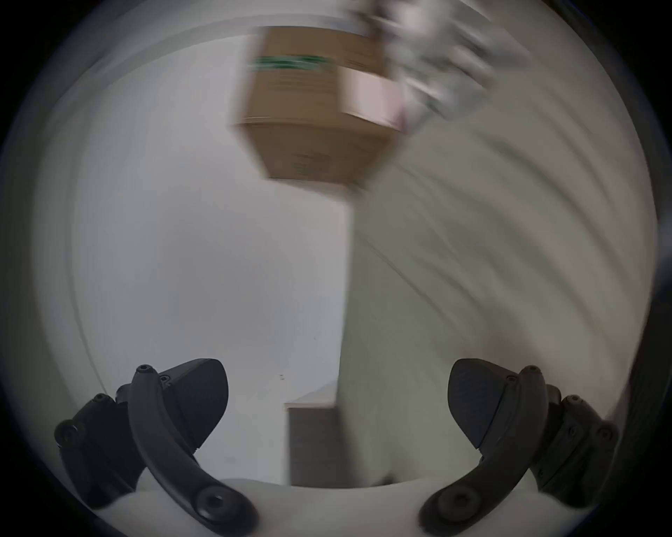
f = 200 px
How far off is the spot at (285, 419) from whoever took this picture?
125.7 cm.
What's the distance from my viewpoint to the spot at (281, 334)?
115.4 cm.
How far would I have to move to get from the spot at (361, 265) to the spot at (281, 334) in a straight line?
63.6 cm.
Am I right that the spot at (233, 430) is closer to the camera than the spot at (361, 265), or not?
No.
